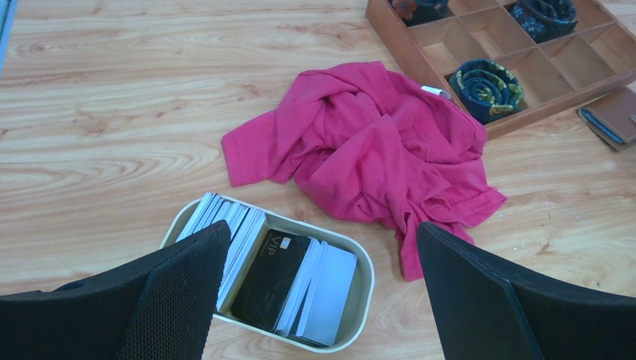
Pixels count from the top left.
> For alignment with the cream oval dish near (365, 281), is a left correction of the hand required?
Nope.
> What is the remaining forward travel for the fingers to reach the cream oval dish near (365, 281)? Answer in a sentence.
Depth-wise, along the approach, the cream oval dish near (365, 281) lies in front of the fingers by 4.3 cm.
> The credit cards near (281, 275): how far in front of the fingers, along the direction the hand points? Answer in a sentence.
The axial distance from the jaws to the credit cards near (281, 275) is 4.3 cm.
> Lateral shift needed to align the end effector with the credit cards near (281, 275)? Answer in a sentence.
To line the gripper up with the credit cards near (281, 275), it needs to move 3.9 cm to the left.
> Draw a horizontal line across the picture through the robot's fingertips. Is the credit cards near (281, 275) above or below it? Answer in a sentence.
In the picture, the credit cards near (281, 275) is below the robot's fingertips.
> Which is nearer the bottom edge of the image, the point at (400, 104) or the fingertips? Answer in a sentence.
The fingertips are closer to the bottom edge than the point at (400, 104).
